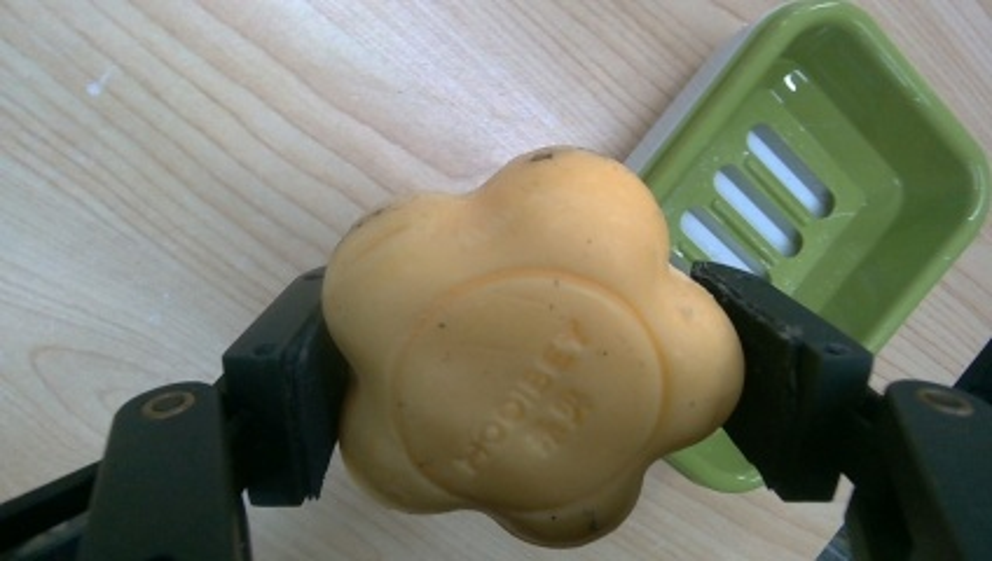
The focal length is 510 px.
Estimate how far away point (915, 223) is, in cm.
16.4
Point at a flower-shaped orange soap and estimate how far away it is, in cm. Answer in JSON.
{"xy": [541, 351], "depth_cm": 6.0}
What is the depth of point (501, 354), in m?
0.061
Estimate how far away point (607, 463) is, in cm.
6.5
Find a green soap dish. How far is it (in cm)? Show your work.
Position in the image: (808, 160)
Edge pixels: (698, 77), (937, 280)
Size in the image = √((937 - 698)² + (280 - 77)²) = 314 px
Physical size ≈ 9.7 cm
Depth = focal length × physical size / size in the image = 510 × 9.7 / 314 = 15.8 cm
